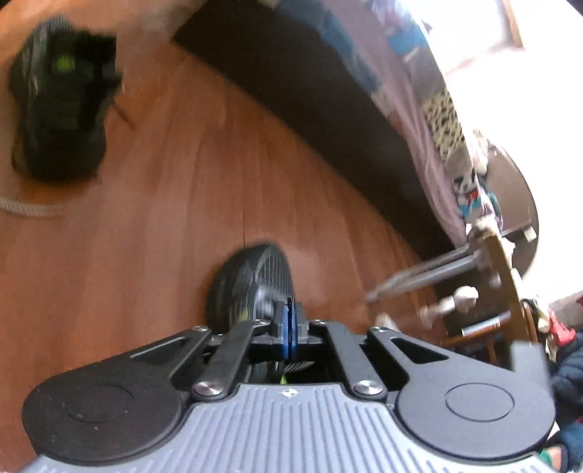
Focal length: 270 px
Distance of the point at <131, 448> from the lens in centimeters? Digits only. 3.2
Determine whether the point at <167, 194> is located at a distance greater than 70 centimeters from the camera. No.
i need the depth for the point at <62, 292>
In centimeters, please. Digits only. 15.9
